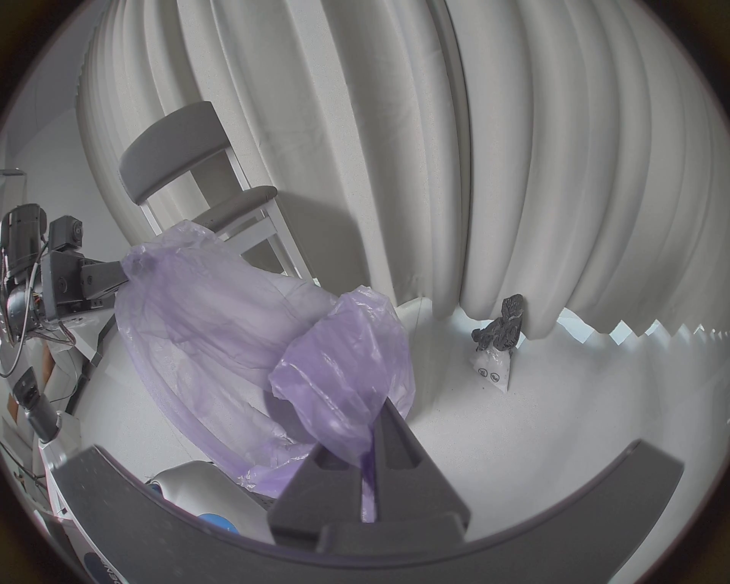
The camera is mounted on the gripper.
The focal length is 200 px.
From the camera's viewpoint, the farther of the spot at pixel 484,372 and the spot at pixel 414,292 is the spot at pixel 414,292.
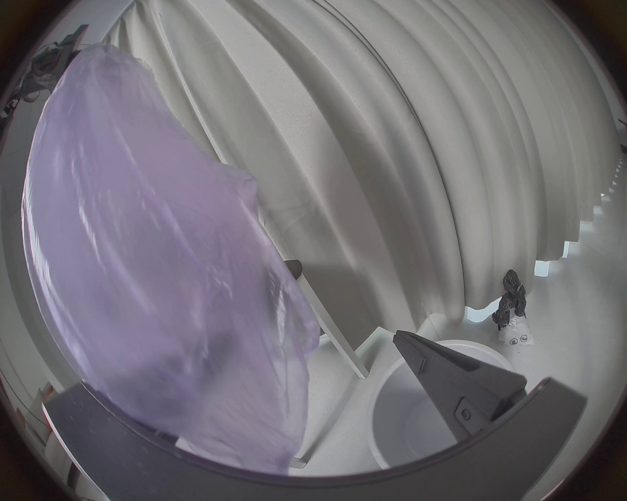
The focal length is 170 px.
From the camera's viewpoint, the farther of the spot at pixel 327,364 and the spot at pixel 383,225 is the spot at pixel 327,364.
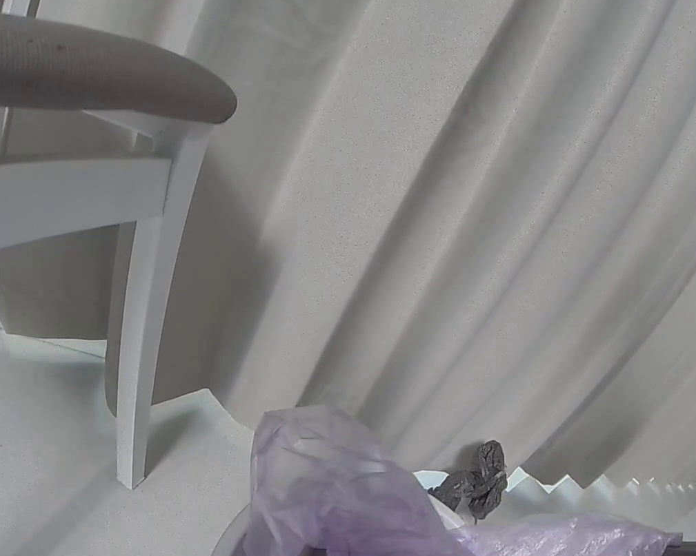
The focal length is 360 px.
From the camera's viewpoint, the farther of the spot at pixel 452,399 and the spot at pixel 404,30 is the spot at pixel 452,399.
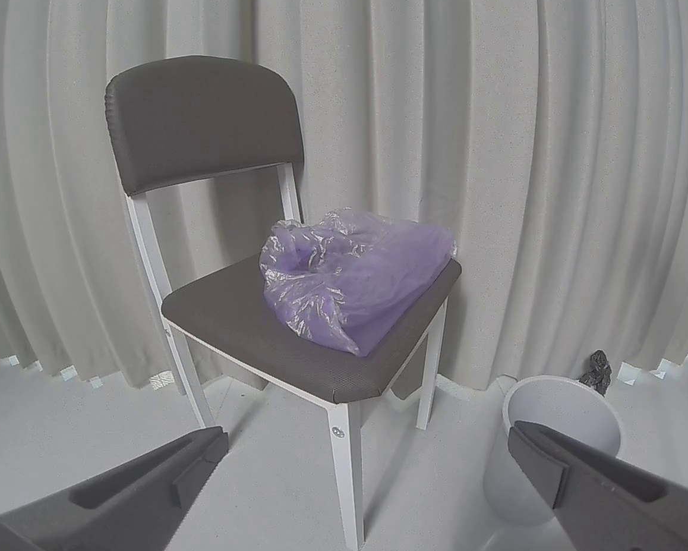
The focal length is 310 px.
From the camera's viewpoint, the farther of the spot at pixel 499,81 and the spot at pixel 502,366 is the spot at pixel 502,366.
